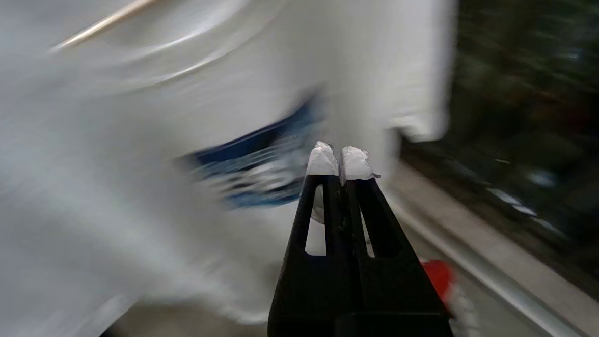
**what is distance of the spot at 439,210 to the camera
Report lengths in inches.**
39.0 inches.

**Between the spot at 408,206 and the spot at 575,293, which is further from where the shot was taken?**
The spot at 408,206.

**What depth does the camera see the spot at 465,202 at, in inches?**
38.3 inches.

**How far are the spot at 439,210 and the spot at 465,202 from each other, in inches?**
3.0 inches.

